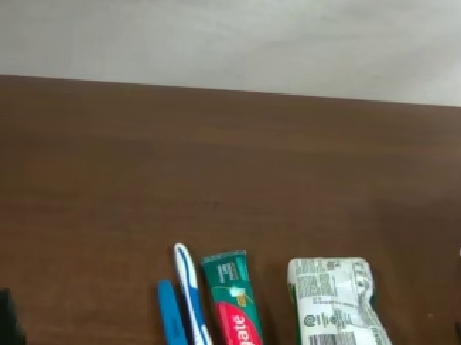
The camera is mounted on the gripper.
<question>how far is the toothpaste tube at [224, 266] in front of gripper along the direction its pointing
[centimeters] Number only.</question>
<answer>18.7</answer>
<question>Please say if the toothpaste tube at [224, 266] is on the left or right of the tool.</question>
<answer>left</answer>
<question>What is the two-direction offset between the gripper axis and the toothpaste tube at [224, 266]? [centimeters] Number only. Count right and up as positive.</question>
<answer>(-1.6, -14.8)</answer>
